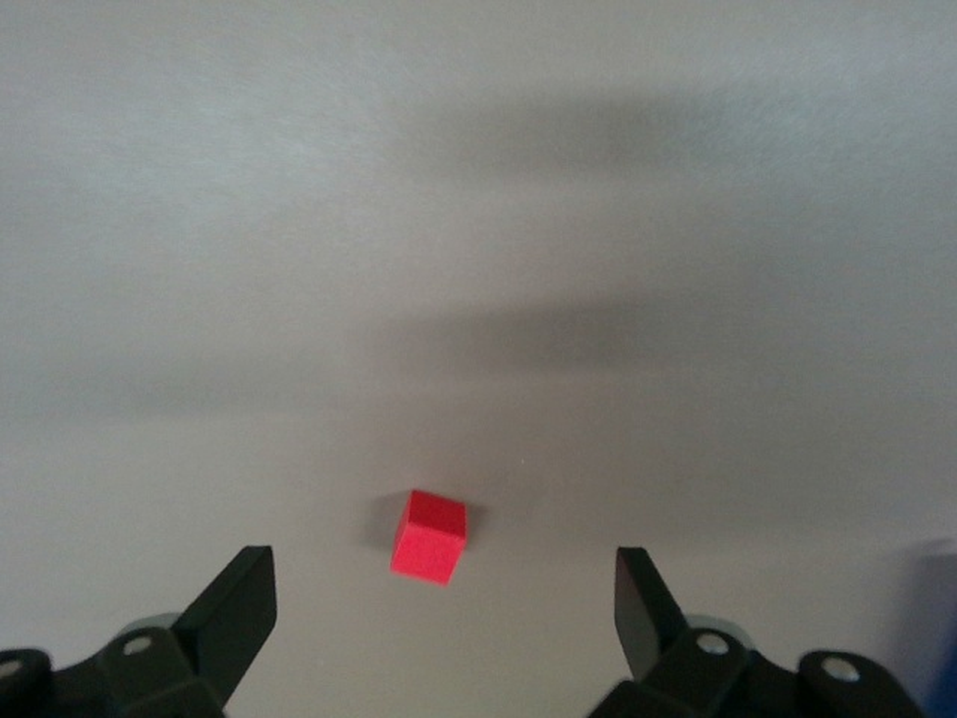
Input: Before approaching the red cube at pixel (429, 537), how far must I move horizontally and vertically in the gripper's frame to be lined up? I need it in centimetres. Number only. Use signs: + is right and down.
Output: [-1.9, 4.7]
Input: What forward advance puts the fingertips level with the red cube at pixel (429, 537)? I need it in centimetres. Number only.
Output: 15.2
